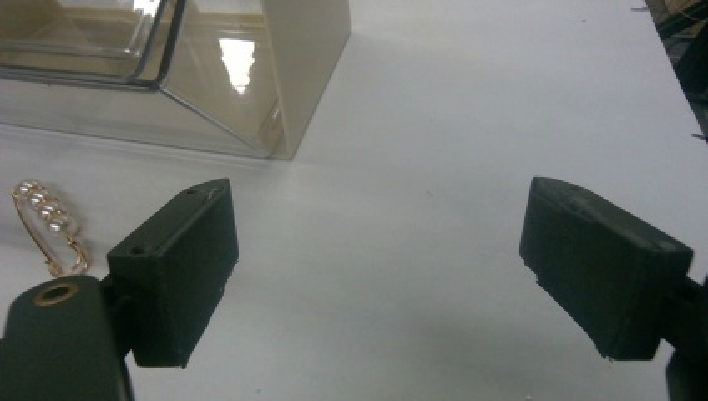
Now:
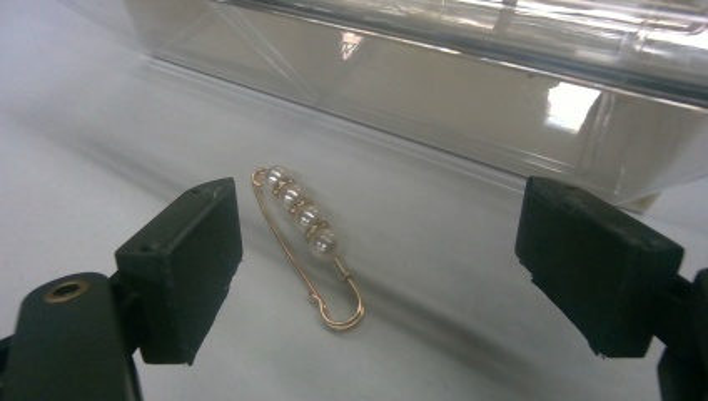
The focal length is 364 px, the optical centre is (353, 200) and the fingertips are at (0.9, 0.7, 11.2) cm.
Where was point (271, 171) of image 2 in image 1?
[23, 183]
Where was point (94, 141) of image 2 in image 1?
out of view
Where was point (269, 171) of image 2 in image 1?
[22, 184]
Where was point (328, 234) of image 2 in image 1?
[62, 217]
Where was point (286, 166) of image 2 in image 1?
[41, 179]
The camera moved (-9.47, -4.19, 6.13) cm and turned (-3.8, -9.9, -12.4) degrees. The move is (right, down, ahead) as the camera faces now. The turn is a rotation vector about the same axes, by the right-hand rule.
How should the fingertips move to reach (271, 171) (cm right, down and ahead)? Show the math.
Same point in image 1: (23, 183)
Lens distortion: small
Corrected for the turn = (23, 183) rotated by (3.8, 9.9, 12.4) degrees = (132, 106)
Disparity in x = 132 - 271 = -139 px
Pixels from centre = 132 - 353 = -221 px
Depth = (focal length * move right - pixels from centre * move ahead) / disparity = (364 * (-9.47) - (-221) * 6.13) / (-139) = (-3447.08 - (-1354.73)) / (-139) = -2092.35 / (-139) = 15.1 cm
Right of the camera = (x - centre x) * depth / focal length = (271 - 353) * 15.1 / 364 = -3.4 cm
Down from the camera = (y - centre y) * depth / focal length = (171 - 200) * 15.1 / 364 = -1.2 cm
Offset = (right, down, depth) - fingertips = (-3.4, -1.2, 15.1) - (0.9, 0.7, 11.2) = (-4.3, -1.9, 3.9) cm
Is that point where the fingertips would close? no
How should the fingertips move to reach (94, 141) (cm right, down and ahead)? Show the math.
Same point in image 1: out of view, so can't triangulate
Depth by eye ≈ 18.0 cm
Right of the camera = (x - centre x) * depth / focal length = (94 - 353) * 18.0 / 364 = -12.8 cm
Down from the camera = (y - centre y) * depth / focal length = (141 - 200) * 18.0 / 364 = -2.9 cm
Offset = (right, down, depth) - fingertips = (-12.8, -2.9, 18.0) - (0.9, 0.7, 11.2) = (-13.7, -3.6, 6.8) cm
Is that point where the fingertips would close? no
